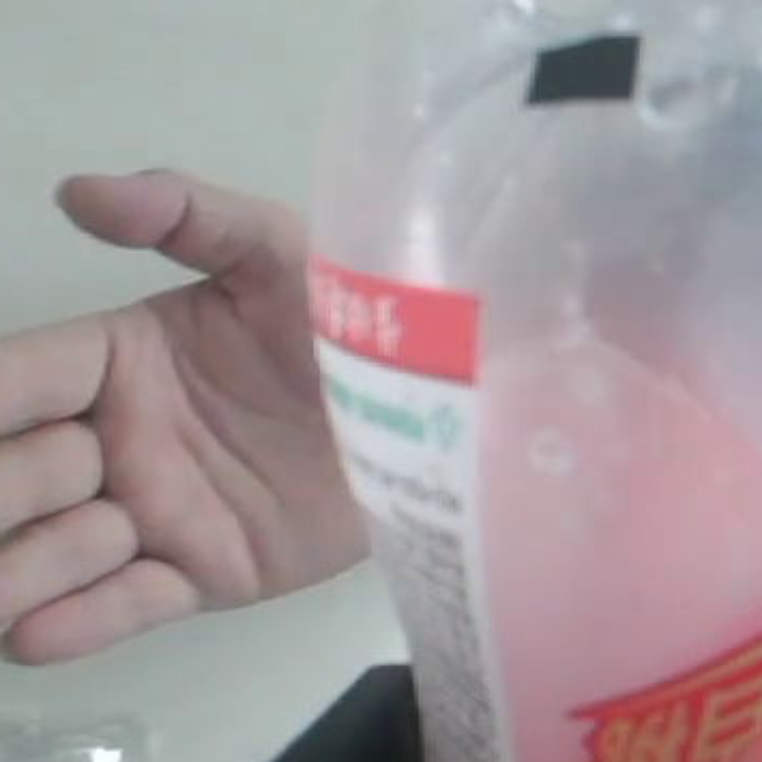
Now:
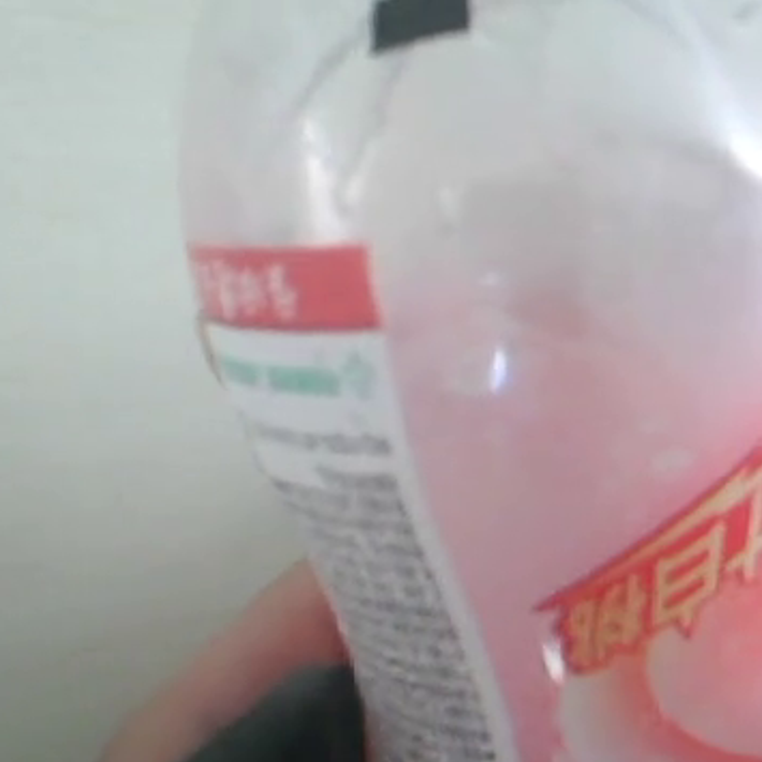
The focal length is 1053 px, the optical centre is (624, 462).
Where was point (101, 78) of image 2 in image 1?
[43, 236]
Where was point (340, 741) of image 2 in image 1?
on the gripper
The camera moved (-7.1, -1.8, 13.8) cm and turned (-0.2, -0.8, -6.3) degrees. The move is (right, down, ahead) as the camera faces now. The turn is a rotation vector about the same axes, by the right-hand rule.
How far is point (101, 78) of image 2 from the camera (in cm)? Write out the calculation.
Same point in image 1: (43, 236)
Lens distortion: too large to triangulate
Estimated depth ≈ 21.4 cm
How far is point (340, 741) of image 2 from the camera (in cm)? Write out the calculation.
Same point in image 1: it moves with the camera, so can't triangulate
Estimated depth ≈ 10.8 cm
